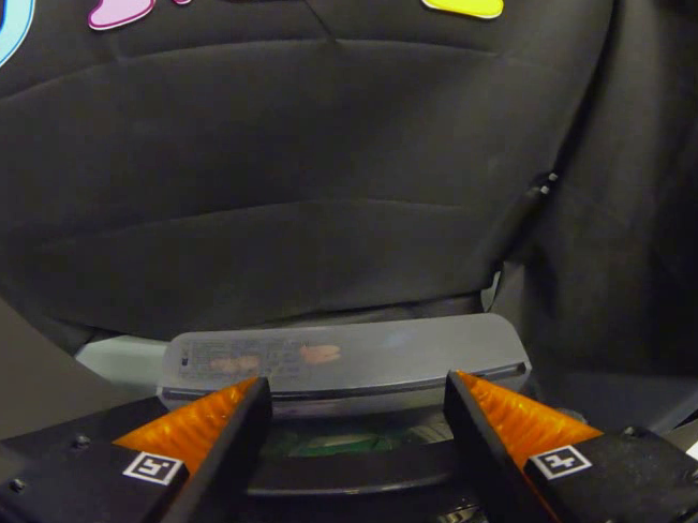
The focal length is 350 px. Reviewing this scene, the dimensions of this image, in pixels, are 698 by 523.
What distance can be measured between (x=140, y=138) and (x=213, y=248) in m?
0.317

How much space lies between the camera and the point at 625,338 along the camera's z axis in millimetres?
597

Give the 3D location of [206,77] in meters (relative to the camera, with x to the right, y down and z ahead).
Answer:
(-0.218, -0.313, 0.428)

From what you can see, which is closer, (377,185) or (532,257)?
(377,185)

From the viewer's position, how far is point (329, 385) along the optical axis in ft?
0.926

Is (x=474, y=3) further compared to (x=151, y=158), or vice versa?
(x=151, y=158)

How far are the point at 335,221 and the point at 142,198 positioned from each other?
39.6cm

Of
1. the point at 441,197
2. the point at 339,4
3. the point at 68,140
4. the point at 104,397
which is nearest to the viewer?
the point at 104,397

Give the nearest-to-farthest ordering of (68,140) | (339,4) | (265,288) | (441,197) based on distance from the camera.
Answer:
(339,4)
(68,140)
(441,197)
(265,288)

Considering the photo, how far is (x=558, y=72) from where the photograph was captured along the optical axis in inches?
19.73

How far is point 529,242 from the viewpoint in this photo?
87.4 centimetres

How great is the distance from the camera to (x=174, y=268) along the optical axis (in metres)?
0.745

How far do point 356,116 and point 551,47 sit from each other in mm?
416

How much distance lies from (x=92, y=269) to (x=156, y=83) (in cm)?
54.4

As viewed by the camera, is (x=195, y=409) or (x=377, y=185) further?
(x=377, y=185)

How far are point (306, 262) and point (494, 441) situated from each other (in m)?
0.741

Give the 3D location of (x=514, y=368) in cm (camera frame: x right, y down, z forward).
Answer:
(15.0, 11.4, 28.4)

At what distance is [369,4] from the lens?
377 millimetres

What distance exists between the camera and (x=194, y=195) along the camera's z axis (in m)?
0.600

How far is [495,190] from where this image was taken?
0.740 meters

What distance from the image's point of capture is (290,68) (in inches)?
17.60

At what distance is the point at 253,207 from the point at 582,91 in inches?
29.60

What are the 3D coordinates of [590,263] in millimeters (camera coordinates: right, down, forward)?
(558, 12, 678)
